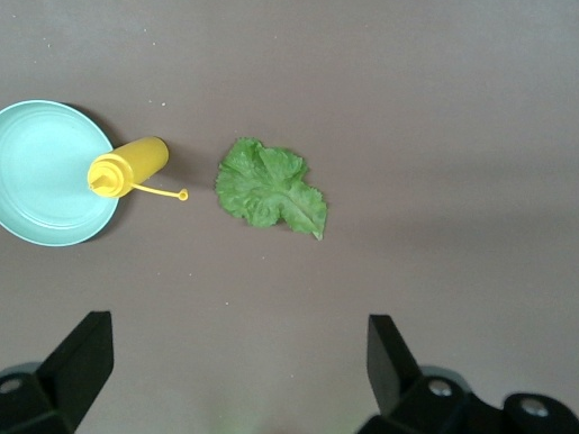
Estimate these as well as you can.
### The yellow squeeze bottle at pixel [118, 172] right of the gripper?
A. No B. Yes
A

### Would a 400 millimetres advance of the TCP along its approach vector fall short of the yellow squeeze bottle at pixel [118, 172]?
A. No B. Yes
A

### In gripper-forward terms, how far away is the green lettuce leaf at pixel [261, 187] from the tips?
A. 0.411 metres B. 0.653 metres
A

